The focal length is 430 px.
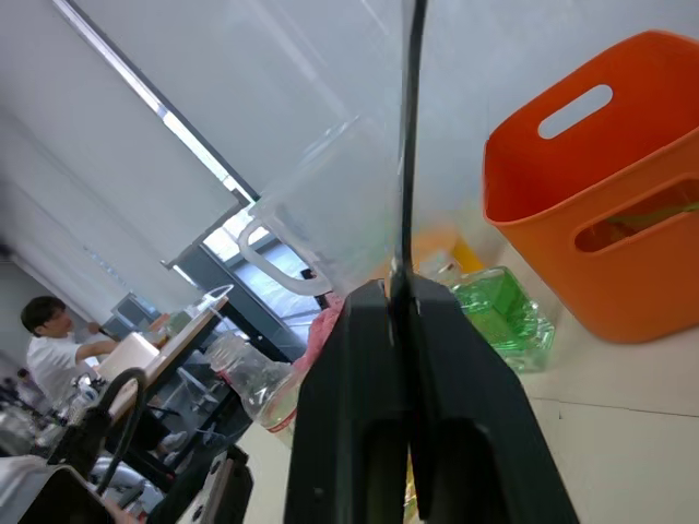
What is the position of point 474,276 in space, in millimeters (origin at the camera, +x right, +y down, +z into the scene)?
(114, 15, 390)

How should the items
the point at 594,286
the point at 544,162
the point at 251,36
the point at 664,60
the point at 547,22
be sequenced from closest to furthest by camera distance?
the point at 594,286 → the point at 664,60 → the point at 544,162 → the point at 547,22 → the point at 251,36

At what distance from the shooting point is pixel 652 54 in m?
0.388

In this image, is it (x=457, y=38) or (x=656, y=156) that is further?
(x=457, y=38)

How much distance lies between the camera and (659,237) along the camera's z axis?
270mm

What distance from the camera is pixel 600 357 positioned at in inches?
13.64

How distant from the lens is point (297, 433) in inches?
2.52

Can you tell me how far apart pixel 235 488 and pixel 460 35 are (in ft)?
2.524

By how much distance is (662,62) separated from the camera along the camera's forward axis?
386mm

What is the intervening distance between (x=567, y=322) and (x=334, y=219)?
259 mm

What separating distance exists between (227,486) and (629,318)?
296 mm

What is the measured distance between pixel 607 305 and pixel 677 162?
4.38 inches

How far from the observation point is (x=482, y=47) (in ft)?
2.367

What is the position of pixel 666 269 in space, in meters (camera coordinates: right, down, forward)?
(0.211, 0.006, 0.281)

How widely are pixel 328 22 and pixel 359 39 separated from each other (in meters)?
0.071

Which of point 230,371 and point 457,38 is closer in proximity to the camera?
point 230,371

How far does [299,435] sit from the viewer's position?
0.064 meters

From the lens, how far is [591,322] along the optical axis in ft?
1.108

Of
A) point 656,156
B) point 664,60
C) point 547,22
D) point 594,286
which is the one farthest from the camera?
point 547,22

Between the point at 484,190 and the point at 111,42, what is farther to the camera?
the point at 111,42

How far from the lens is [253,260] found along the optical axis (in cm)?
51.8

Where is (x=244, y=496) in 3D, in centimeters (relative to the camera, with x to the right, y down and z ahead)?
(-4.2, 9.6, 17.4)

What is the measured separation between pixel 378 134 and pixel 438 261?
0.580 ft
